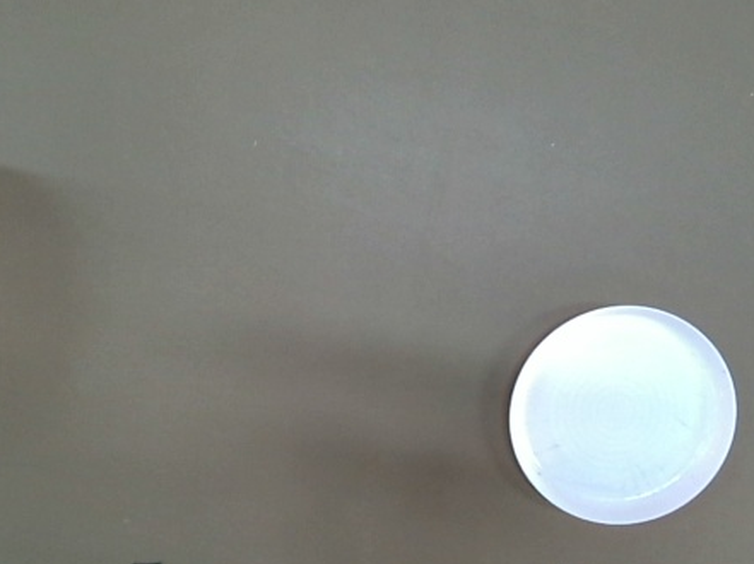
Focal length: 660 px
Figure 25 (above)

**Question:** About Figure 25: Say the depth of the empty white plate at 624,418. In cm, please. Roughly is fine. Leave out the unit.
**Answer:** 56

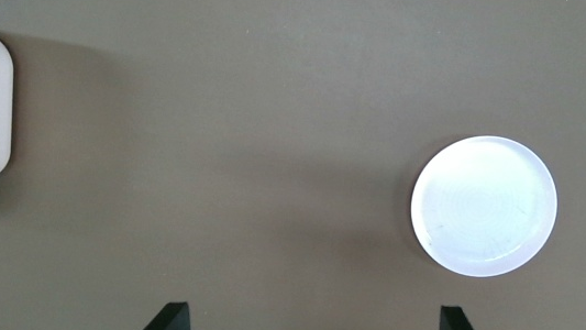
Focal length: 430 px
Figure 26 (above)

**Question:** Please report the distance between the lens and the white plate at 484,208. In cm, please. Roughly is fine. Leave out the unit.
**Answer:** 56

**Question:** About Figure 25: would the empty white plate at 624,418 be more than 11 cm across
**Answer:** Yes

